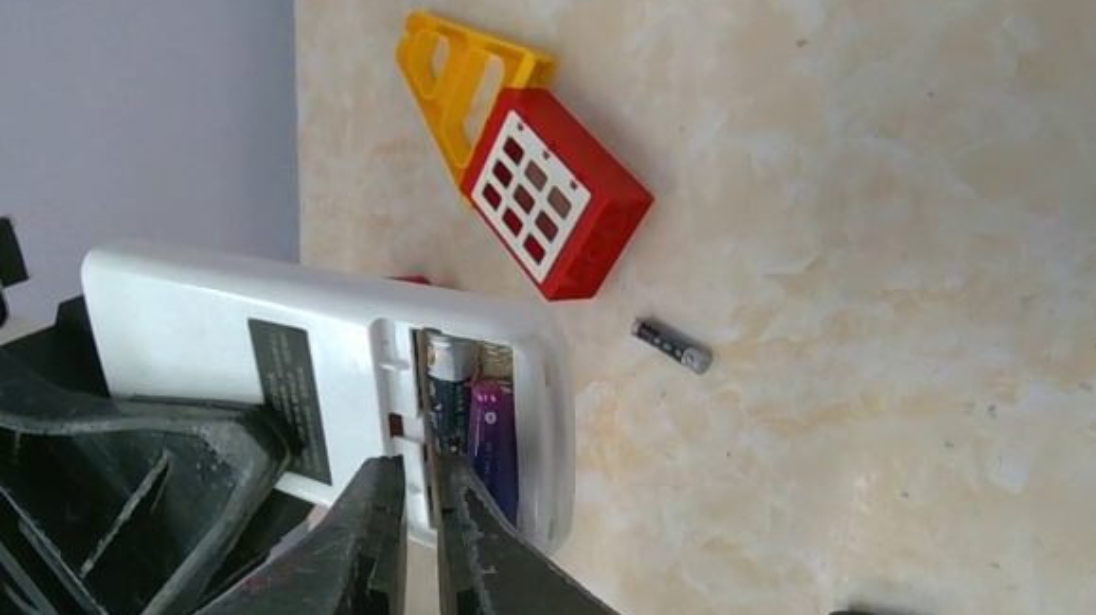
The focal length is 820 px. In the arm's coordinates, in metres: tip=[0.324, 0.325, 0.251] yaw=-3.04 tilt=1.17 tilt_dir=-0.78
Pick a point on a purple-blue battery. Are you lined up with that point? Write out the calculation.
Purple-blue battery: at (491, 430)
Spot straight below the gripper: (987, 388)
Gap right in the picture ≈ 0.009 m, after correcting for the viewing angle (in raw pixels, the point is left of the landing spot)
Gap up in the picture ≈ 0.007 m, after correcting for the viewing angle (in raw pixels, the point is below the landing spot)
Picture right, in the arm's axes = (cos(yaw), sin(yaw)) = (cos(-3.04), sin(-3.04)) = (-0.995, -0.101)
Picture up, in the arm's axes = (-sin(yaw), cos(yaw)) = (0.101, -0.995)
Move = gap right × picture right + gap up × picture up = 0.009 × (-0.995, -0.101) + 0.007 × (0.101, -0.995) = (-0.008, -0.008) m
Goal = tip + move = (0.324, 0.325) + (-0.008, -0.008) = (0.316, 0.317) m
Distance to move = √((-0.008)² + (-0.008)²) = 0.011 m
Lined up (within 0.02 m)? 0.011 < 0.02, so yes
